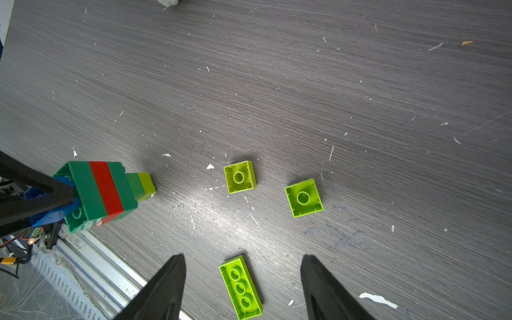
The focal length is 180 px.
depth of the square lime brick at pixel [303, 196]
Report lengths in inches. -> Roughly 7.7 inches.
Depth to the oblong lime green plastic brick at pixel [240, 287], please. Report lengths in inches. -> Roughly 8.9 inches from the viewpoint.
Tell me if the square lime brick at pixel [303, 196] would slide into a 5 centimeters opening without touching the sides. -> yes
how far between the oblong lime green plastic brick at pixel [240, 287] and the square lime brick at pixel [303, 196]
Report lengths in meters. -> Around 0.135 meters, point to point.
